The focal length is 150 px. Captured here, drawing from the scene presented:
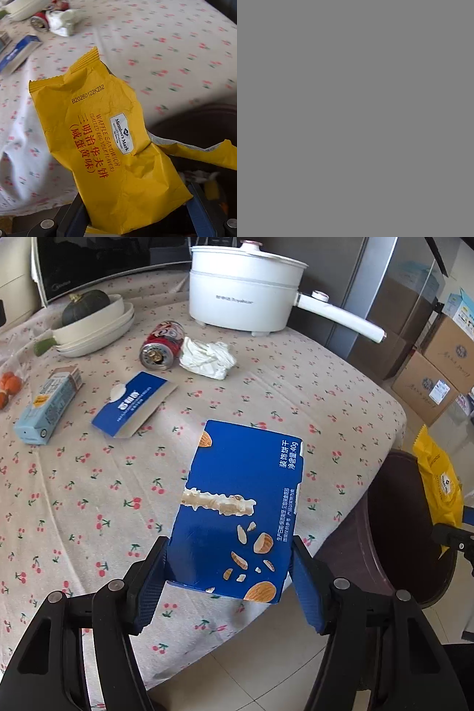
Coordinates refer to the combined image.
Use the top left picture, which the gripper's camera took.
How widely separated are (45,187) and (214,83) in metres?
0.25

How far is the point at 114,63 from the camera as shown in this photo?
0.22m

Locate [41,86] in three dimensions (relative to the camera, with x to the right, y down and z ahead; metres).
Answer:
(-0.047, -0.020, 0.098)

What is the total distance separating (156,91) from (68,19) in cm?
19.7

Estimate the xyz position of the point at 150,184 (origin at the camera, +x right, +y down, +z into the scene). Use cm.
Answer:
(1.5, 3.2, 8.1)

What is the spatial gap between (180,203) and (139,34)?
242 millimetres

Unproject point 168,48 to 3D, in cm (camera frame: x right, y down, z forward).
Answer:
(6.5, -9.8, 22.2)

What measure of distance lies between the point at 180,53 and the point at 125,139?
0.18 meters

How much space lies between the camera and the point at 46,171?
19.1 cm

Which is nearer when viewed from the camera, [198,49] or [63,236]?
[63,236]

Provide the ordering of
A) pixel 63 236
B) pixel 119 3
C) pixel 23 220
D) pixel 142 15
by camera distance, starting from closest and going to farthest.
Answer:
pixel 63 236 < pixel 142 15 < pixel 119 3 < pixel 23 220

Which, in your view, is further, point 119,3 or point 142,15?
point 119,3

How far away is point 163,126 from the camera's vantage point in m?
0.18

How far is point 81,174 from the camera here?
0.291 ft

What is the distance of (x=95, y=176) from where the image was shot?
88 mm

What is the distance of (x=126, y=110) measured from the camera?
0.09 metres

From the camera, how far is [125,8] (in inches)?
12.04

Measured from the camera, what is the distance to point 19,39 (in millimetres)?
358

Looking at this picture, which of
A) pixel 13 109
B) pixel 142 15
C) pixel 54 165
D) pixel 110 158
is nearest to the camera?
pixel 110 158

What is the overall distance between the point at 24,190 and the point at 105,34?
261 millimetres

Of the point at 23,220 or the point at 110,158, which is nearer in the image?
the point at 110,158

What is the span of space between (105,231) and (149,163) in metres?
0.05

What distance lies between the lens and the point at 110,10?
12.27 inches
